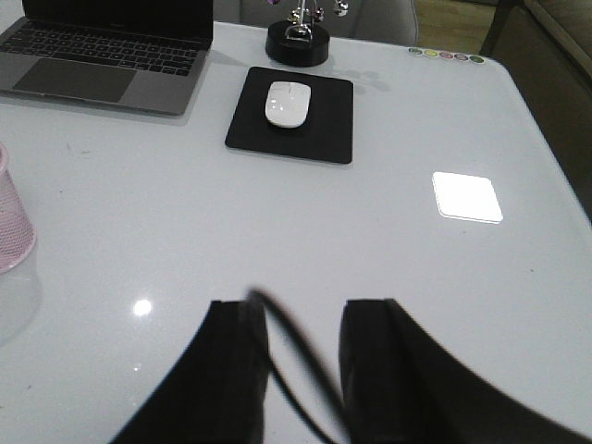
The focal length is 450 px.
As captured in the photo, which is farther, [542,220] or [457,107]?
[457,107]

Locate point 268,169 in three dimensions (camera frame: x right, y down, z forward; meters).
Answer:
(-0.030, -0.051, 0.552)

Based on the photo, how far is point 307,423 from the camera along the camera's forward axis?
35.1cm

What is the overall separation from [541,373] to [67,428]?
1.269ft

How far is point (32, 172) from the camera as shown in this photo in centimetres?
50.5

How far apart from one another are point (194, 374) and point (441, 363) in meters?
0.044

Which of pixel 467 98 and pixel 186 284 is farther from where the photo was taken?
pixel 467 98

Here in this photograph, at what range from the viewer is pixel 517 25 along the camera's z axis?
1.453 meters

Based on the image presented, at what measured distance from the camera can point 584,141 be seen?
109.7 centimetres

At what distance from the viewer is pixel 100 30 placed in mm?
725

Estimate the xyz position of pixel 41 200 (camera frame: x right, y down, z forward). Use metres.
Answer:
(-0.263, -0.012, 0.479)

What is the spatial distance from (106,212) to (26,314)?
0.127m

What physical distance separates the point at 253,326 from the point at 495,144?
62.5 centimetres

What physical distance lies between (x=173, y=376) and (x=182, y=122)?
549mm

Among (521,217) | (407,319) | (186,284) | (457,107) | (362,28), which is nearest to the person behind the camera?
(407,319)

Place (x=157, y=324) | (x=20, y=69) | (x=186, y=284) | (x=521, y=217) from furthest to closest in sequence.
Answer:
(x=20, y=69) → (x=521, y=217) → (x=186, y=284) → (x=157, y=324)

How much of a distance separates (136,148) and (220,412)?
524 millimetres

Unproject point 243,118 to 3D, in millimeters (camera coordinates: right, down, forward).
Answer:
(-67, -125, 616)

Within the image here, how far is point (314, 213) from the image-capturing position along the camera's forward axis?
509 millimetres

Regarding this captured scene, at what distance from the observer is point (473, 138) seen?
646 millimetres

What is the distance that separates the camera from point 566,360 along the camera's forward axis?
41.4 centimetres

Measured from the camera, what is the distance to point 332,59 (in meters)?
0.764

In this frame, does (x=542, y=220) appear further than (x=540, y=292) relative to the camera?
Yes
